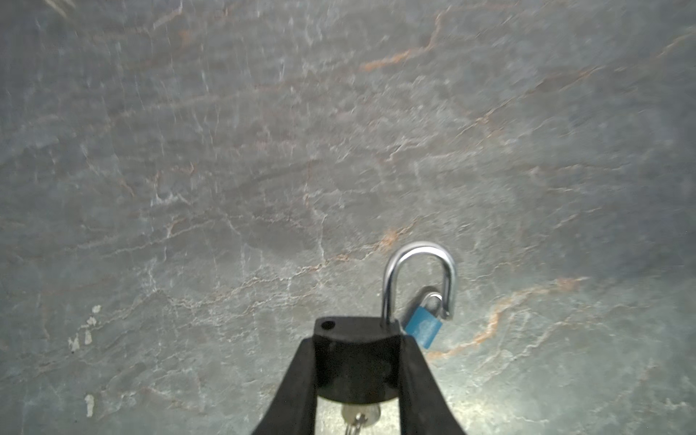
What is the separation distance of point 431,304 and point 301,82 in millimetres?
237

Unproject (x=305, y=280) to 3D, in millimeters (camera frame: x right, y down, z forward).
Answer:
(-42, 54, 216)

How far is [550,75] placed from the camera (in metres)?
0.262

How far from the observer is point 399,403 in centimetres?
8.8

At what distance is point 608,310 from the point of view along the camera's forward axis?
0.222 m

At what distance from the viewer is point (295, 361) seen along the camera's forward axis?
79 mm

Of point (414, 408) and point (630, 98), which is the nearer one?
point (414, 408)

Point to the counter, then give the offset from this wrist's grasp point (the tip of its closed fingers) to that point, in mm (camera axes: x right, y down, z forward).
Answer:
[226, 150], offset (-120, -108, 140)

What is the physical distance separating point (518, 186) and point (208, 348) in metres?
0.313

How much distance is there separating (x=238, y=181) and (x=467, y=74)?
254 mm

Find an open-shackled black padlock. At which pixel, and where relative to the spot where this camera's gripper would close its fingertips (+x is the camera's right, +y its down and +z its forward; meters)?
(355, 361), offset (0.002, -0.003, -0.008)

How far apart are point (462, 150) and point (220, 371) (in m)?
0.287

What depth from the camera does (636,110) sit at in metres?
0.259

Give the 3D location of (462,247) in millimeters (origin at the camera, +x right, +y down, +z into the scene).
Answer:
(102, 29, 227)

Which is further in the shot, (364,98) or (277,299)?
(364,98)

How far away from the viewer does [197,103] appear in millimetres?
242

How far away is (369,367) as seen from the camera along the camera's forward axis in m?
0.086

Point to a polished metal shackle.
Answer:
[418, 249]

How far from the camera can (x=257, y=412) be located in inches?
7.79
